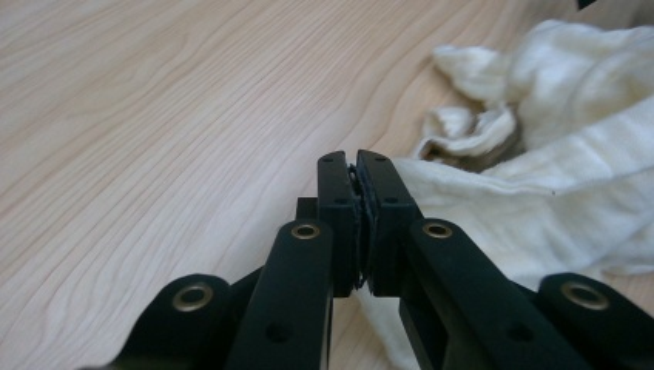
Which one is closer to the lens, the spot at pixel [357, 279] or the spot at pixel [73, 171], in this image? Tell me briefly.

The spot at pixel [357, 279], it seems.

